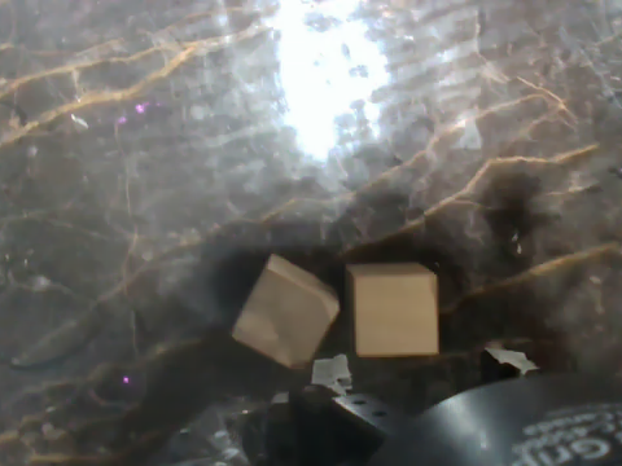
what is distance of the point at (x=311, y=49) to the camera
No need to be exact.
22 centimetres
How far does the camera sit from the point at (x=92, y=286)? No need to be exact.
23 centimetres
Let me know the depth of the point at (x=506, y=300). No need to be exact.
24 centimetres
